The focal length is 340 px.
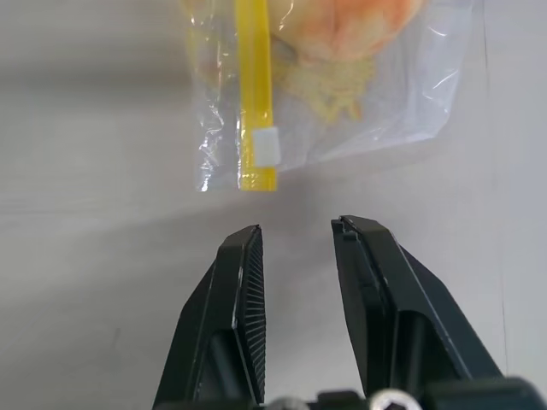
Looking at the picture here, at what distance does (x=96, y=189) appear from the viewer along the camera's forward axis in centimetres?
10.0

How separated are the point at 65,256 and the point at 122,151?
3.5 centimetres

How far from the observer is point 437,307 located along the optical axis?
0.062 meters

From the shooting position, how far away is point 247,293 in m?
0.070

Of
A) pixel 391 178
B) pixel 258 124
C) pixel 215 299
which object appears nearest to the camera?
pixel 215 299

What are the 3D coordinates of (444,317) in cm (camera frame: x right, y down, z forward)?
(3.2, 2.1, 6.0)

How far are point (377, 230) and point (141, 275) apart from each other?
0.072m

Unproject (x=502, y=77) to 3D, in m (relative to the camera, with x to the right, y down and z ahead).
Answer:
(0.117, -0.063, 0.164)

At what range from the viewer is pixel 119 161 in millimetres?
102

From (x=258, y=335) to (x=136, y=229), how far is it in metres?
0.053

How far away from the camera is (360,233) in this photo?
7.8cm

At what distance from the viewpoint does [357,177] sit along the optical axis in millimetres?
129

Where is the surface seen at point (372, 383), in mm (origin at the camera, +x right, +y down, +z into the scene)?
(21, 37, 67)

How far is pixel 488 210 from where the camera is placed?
0.552 feet

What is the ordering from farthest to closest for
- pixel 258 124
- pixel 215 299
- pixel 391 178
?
pixel 391 178
pixel 258 124
pixel 215 299

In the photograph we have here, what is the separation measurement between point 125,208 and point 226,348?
6.0 centimetres

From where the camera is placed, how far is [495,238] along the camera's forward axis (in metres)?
0.172

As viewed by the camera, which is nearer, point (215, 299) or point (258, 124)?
point (215, 299)

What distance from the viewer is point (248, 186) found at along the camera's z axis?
102 mm

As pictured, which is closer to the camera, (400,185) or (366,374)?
(366,374)

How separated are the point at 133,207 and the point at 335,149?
7.2 centimetres

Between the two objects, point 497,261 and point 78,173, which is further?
point 497,261
